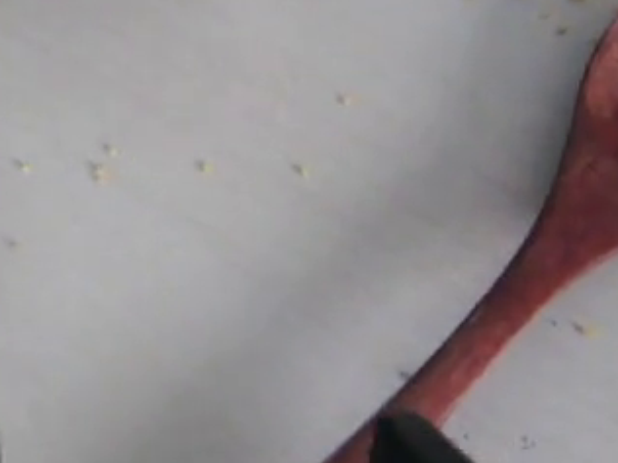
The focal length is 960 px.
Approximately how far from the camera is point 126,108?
19.2cm

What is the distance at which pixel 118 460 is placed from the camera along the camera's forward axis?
17.0 centimetres

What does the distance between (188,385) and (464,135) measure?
7.2 cm

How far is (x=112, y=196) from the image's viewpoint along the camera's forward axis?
18.6cm

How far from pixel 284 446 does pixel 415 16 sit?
0.298 ft

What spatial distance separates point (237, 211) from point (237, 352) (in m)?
0.028

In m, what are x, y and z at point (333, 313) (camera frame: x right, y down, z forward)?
(0.004, 0.015, 0.180)

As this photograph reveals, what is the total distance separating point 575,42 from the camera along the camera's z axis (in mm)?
201

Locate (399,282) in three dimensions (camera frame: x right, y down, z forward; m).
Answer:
(0.017, 0.009, 0.183)

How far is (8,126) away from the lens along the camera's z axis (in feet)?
0.622

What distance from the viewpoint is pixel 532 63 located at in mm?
199

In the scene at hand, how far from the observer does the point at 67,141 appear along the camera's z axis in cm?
18.9

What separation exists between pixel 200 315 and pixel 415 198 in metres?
0.047

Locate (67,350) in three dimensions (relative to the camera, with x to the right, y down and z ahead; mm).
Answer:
(-45, 22, 175)

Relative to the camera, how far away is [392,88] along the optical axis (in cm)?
19.6

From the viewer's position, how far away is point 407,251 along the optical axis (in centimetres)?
18.5

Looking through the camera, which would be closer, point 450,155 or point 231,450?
point 231,450

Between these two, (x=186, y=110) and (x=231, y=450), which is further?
(x=186, y=110)

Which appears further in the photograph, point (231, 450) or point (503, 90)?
point (503, 90)

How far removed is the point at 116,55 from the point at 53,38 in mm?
14

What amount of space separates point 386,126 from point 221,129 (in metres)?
0.032
